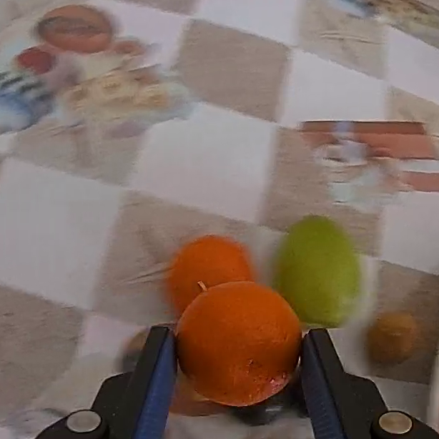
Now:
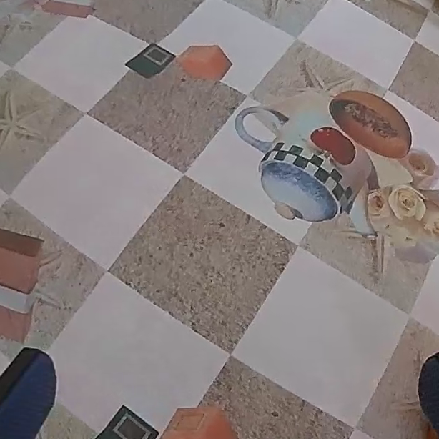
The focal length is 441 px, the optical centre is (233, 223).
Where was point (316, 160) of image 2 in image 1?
[20, 78]
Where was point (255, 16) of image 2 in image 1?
out of view
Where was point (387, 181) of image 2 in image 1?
[91, 74]
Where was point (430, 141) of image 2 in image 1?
[139, 27]
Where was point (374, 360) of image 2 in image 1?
[94, 240]
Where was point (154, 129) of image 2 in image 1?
out of view
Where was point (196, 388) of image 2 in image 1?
out of view
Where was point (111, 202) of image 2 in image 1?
out of view
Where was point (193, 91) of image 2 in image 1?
out of view
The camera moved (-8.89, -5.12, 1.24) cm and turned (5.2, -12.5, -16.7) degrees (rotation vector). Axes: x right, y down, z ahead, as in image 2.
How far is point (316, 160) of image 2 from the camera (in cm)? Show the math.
Match in image 1: (20, 78)
Lens distortion: too large to triangulate
Depth by eye: about 23.0 cm
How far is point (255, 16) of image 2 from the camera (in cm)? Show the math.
Match in image 1: out of view, so can't triangulate
Depth by eye: about 26.8 cm
